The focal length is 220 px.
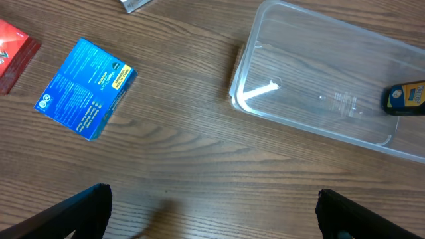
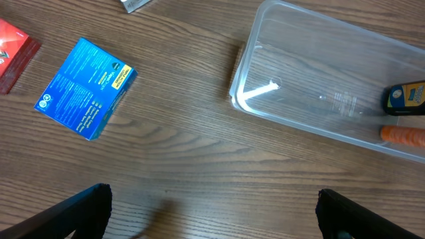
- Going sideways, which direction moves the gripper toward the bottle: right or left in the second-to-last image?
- Right
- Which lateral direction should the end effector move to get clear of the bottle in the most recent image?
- Left
